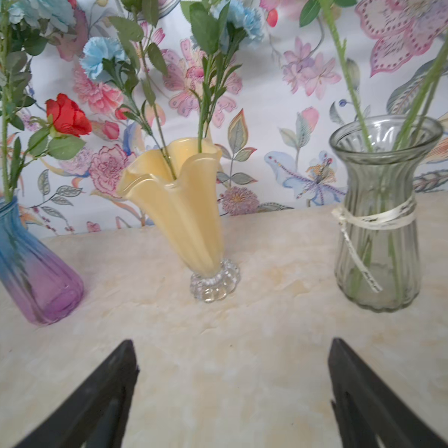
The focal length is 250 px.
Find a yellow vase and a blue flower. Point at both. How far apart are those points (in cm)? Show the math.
Yellow vase: pixel (179, 202), depth ≈ 30.2 cm
Blue flower: pixel (102, 49), depth ≈ 37.0 cm
Difference in the image plane ≈ 25.0 cm
Depth difference = 37.0 - 30.2 = 6.8 cm
Straight-line distance = √(difference in the image plane² + depth difference²) = √(25.0² + 6.8²) = 25.9 cm
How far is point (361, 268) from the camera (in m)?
0.302
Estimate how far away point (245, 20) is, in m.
0.314
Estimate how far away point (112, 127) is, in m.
0.553
